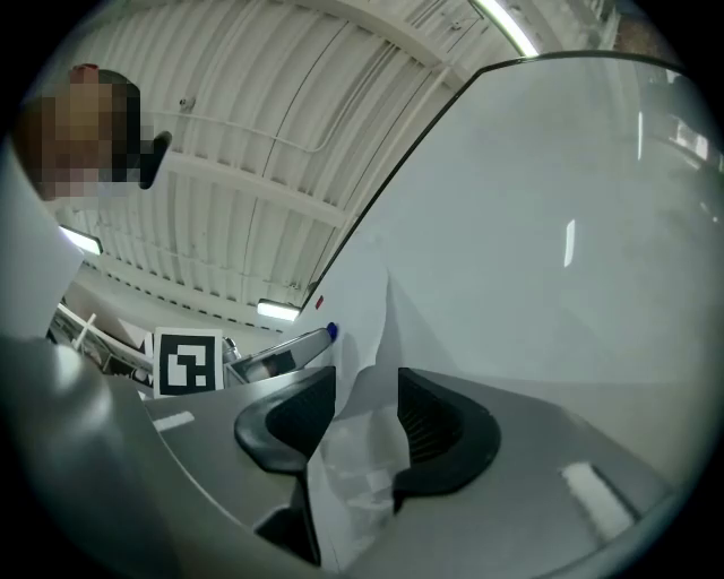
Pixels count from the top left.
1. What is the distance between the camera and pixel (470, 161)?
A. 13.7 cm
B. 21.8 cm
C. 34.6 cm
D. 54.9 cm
A
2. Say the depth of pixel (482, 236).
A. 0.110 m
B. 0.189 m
A
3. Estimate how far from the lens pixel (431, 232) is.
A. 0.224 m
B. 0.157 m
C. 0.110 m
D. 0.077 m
B
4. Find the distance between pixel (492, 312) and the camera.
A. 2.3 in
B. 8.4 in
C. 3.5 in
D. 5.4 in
C
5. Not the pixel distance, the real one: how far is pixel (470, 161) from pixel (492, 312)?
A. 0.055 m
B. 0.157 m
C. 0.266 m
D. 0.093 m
B
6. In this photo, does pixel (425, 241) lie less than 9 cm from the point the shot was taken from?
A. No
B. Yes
A
